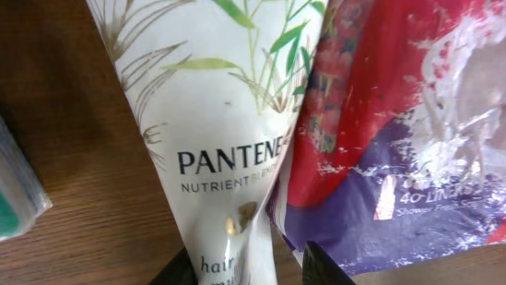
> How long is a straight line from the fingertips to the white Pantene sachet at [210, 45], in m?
The gap between the jaw tips and the white Pantene sachet at [210, 45] is about 0.065 metres.
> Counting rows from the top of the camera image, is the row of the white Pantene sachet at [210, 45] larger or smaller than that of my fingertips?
The row number is smaller for the white Pantene sachet at [210, 45].
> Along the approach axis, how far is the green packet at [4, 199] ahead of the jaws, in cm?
The fingertips would come level with the green packet at [4, 199] after a forward move of 0.7 centimetres.
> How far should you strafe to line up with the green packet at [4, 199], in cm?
I need to move sideways to line up with the green packet at [4, 199], and the move is 7.8 centimetres to the left.
